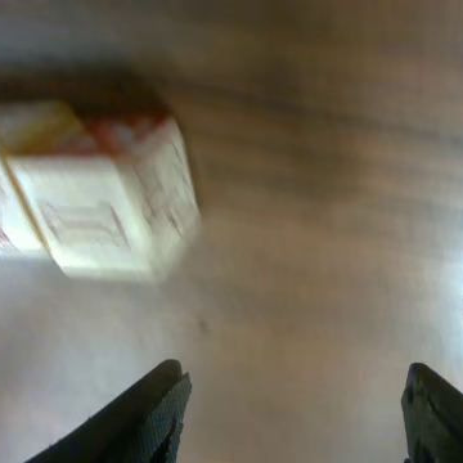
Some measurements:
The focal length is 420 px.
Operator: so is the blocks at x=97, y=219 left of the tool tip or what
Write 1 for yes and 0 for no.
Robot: 1
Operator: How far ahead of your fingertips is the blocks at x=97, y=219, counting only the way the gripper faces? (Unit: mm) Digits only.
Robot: 21
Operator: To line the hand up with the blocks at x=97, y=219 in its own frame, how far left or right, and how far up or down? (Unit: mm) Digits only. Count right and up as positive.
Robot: [-47, 32]
